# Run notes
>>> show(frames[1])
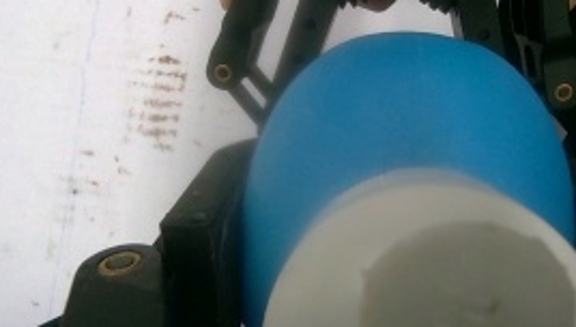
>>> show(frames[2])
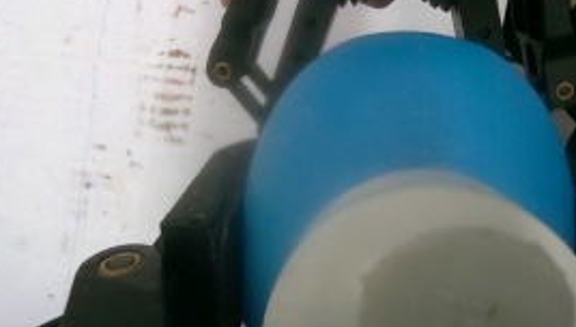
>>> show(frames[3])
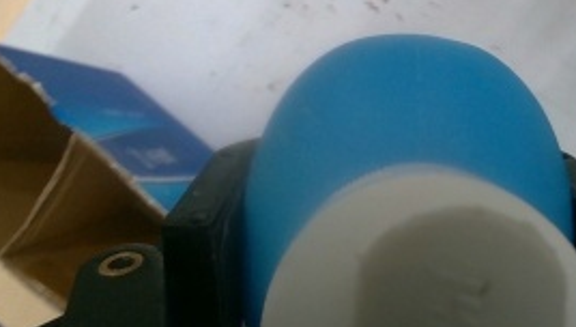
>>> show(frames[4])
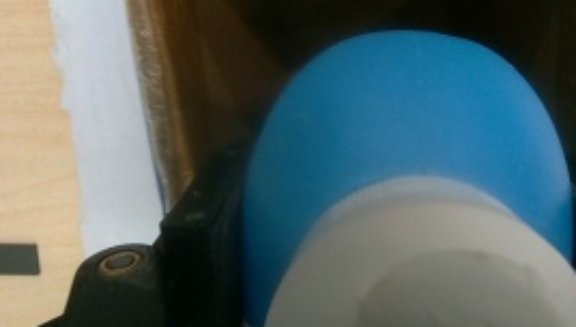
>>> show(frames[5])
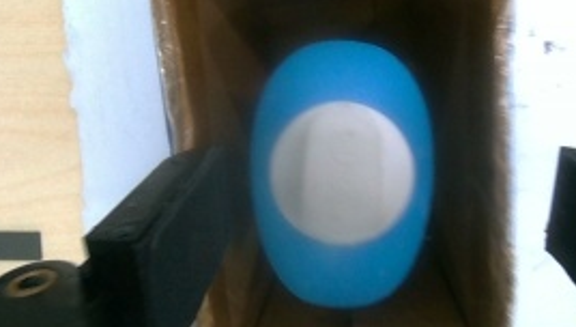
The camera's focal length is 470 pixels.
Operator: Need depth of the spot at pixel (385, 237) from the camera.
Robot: around 10.9 centimetres
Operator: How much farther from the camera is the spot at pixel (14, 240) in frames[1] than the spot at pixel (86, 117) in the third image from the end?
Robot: 6.8 centimetres
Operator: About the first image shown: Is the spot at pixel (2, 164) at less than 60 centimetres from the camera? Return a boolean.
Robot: true
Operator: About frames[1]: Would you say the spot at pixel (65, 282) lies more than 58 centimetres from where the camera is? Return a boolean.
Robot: false
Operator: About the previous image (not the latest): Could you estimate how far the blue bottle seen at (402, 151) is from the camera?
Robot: around 6.7 centimetres
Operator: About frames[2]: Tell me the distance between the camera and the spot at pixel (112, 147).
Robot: around 38.0 centimetres
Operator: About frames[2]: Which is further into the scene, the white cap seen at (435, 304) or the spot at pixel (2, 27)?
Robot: the spot at pixel (2, 27)
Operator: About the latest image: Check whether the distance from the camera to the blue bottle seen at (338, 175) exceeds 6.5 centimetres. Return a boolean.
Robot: true
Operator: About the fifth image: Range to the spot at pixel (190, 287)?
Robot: around 8.2 centimetres
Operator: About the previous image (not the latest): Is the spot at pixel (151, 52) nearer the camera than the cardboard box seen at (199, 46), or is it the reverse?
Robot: the spot at pixel (151, 52)
